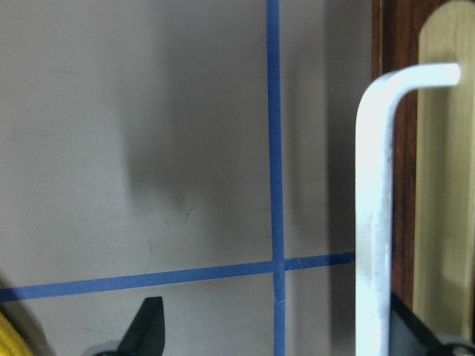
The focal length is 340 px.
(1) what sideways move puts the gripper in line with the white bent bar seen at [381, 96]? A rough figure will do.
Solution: Right 42 mm.
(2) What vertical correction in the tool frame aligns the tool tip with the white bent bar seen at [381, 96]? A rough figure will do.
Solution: Up 92 mm.
